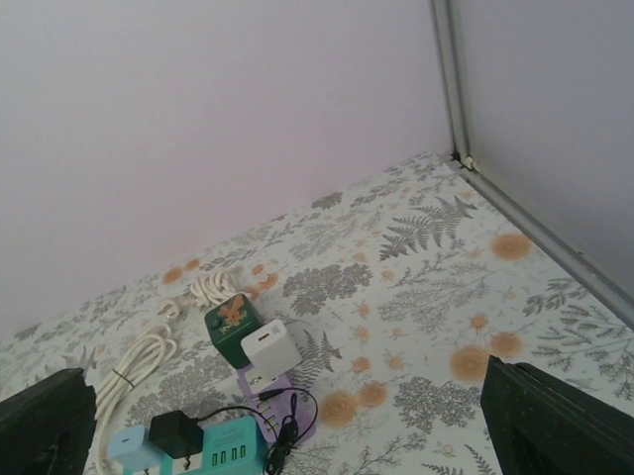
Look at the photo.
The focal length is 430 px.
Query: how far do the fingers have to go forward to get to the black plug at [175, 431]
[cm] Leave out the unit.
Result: 21.8
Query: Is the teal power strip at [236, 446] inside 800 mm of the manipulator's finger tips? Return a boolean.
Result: True
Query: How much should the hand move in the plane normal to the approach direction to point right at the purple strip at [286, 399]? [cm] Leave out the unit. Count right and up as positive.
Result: (-1.0, -27.1)
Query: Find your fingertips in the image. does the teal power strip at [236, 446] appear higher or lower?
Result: Lower
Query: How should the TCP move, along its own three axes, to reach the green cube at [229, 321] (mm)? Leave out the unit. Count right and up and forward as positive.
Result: (-77, -215, 321)
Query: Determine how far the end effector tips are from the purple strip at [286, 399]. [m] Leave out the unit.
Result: 0.377
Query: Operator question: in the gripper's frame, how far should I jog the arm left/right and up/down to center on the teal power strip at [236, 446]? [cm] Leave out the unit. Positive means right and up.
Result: (-6.1, -30.3)
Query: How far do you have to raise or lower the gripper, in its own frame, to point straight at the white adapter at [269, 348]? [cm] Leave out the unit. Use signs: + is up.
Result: -22.5
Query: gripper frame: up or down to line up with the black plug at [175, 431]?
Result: down
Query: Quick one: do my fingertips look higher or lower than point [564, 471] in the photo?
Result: Higher
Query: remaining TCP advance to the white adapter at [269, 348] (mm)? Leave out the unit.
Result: 286
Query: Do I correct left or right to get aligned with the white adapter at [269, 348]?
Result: left
